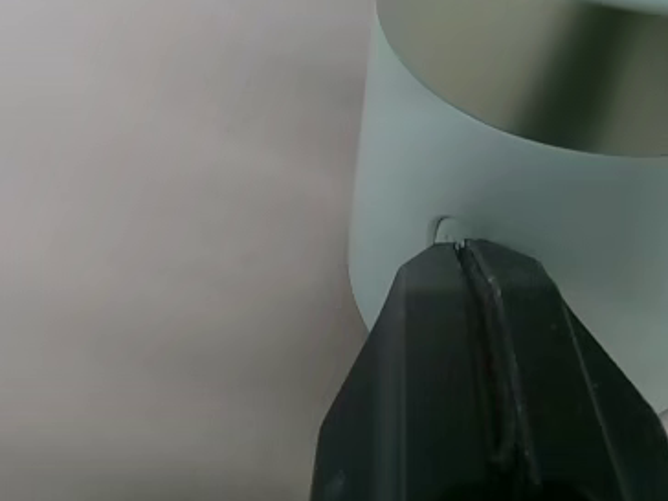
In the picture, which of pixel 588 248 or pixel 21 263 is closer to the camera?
pixel 588 248

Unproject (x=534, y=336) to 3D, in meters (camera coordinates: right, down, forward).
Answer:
(0.021, 0.009, 0.073)

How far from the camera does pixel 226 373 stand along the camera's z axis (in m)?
0.13

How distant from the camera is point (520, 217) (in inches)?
3.62

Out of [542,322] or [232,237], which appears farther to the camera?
[232,237]

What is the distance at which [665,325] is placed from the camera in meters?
0.10

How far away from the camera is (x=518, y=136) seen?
85 millimetres

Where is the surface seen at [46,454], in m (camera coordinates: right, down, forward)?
(-0.046, 0.033, 0.124)

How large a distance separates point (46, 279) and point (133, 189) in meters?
0.03

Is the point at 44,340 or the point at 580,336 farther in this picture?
the point at 44,340

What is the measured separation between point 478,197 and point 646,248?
0.02 meters

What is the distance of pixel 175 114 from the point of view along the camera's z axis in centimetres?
17.8

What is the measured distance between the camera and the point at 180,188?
0.16 meters

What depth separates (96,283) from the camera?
146 mm

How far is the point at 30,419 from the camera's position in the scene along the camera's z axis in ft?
0.42

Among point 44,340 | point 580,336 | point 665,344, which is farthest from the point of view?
point 44,340

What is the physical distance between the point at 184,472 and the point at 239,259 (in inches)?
1.74

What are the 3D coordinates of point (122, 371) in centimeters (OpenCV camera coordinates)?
(-3.7, 2.1, 13.3)

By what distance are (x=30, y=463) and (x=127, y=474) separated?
0.02 meters

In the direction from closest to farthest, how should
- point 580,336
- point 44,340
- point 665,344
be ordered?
point 580,336
point 665,344
point 44,340

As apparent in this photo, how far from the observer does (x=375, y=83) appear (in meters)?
0.11

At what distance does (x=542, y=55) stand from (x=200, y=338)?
0.276ft

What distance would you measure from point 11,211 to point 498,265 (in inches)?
4.45
